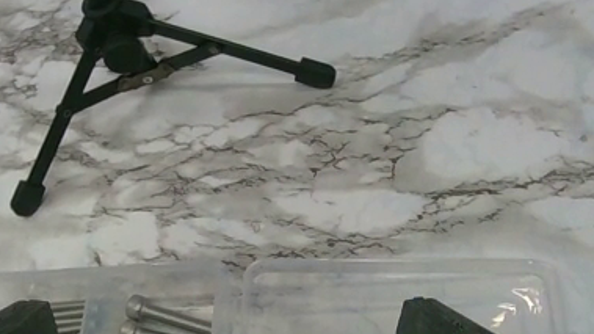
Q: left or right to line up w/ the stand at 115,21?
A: left
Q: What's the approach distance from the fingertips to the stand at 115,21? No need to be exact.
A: ~23cm
